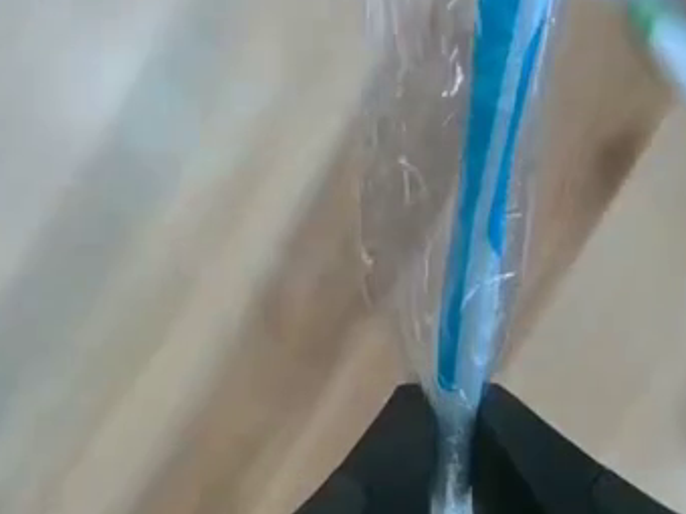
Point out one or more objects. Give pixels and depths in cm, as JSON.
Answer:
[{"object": "wrapped blue toothbrush", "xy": [485, 184], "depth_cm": 10.7}]

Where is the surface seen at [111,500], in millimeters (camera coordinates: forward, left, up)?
(184, 64, -68)

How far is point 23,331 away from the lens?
0.581ft

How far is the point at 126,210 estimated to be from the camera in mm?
177

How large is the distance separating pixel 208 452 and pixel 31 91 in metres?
0.106

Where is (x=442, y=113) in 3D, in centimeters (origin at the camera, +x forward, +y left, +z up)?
(18.5, -2.9, 4.0)

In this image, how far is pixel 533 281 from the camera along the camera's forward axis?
7.58 inches

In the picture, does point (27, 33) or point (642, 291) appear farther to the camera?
point (642, 291)

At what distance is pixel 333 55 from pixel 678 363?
5.65 inches

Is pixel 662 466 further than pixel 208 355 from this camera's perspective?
Yes

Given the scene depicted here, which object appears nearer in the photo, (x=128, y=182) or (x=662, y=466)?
(x=128, y=182)

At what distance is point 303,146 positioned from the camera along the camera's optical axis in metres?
0.181

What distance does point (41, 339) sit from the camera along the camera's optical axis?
17.8 cm

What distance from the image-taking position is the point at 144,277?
0.179 m

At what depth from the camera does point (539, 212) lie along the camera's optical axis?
0.625ft

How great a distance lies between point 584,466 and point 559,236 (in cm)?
13.0

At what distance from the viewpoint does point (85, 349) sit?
17.9cm
